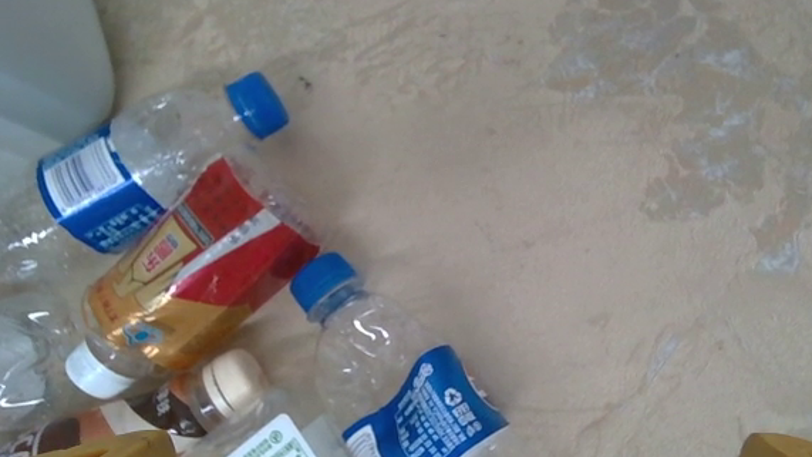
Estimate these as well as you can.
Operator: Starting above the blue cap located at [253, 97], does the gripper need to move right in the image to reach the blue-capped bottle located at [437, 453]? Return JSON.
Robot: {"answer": "yes"}
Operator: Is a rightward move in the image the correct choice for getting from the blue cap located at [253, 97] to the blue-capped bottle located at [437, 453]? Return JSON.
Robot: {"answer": "yes"}
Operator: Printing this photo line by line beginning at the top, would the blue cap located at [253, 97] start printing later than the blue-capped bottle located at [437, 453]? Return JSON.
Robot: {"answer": "no"}
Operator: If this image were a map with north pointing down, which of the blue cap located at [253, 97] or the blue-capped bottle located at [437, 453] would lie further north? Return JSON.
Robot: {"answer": "the blue-capped bottle"}
